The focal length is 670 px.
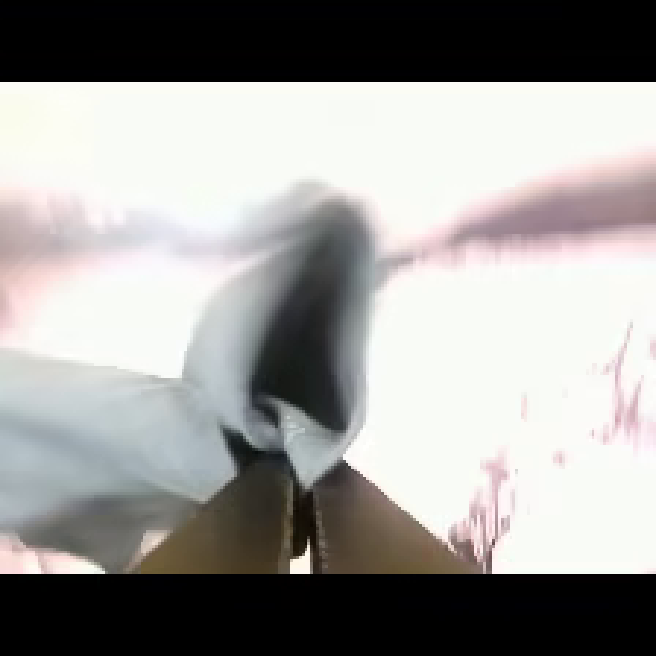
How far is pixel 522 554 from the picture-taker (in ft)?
1.94

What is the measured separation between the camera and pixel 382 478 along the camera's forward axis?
0.64 meters

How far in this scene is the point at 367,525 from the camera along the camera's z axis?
0.515 ft

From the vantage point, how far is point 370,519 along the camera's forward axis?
15.8 centimetres
